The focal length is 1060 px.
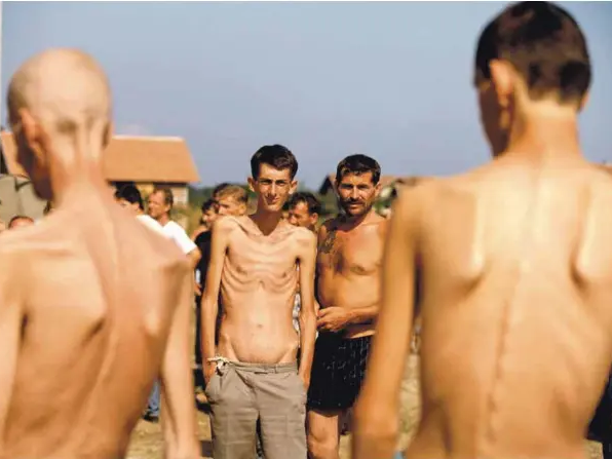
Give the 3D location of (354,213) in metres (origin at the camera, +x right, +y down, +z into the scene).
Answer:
(0.33, -0.11, 7.09)

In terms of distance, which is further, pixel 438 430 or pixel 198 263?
pixel 198 263

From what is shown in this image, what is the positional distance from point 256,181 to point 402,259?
3783mm

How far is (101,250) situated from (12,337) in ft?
1.05

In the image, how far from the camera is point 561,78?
2.77m

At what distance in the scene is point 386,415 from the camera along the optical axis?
2750 mm

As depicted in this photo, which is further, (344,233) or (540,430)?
(344,233)

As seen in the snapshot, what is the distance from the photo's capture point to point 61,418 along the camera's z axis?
2589 mm

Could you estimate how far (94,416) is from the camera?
264 cm

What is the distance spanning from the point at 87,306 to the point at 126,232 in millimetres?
260

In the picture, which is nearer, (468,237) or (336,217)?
(468,237)

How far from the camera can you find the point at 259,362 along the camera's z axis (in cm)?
628

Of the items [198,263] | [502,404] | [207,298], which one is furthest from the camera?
[198,263]

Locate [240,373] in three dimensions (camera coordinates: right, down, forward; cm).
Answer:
(-39, 85, 627)

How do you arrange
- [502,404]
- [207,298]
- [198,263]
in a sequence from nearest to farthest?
[502,404], [207,298], [198,263]

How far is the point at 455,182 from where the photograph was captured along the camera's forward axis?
2745 millimetres

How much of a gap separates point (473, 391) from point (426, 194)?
0.52 m

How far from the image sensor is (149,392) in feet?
9.28

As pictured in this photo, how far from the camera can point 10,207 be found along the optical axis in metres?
14.3

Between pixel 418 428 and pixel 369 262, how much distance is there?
427 centimetres

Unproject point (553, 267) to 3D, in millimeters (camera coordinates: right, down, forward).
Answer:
(627, 96, 2677)

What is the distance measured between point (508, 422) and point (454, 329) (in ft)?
0.89

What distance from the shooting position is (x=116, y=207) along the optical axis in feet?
9.12
